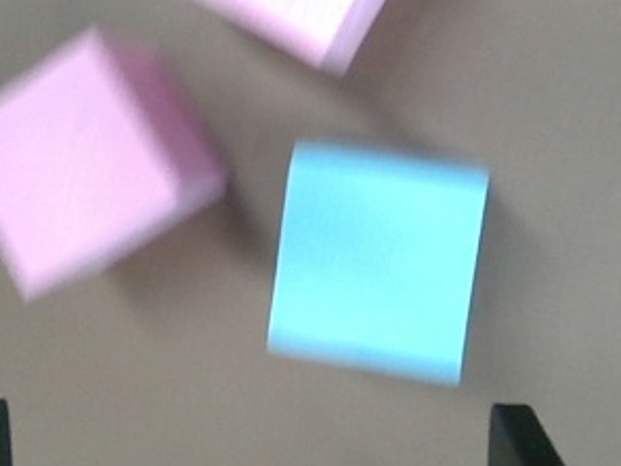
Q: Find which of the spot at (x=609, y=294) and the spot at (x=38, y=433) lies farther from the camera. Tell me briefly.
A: The spot at (x=38, y=433).
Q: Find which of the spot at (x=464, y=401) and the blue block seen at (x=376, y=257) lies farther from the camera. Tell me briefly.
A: The spot at (x=464, y=401).
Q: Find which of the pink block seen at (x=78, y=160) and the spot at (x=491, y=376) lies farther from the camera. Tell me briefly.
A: The spot at (x=491, y=376).
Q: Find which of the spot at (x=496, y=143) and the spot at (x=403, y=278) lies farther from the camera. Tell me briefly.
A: The spot at (x=496, y=143).
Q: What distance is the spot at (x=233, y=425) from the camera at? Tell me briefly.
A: Maybe 32.9 centimeters.
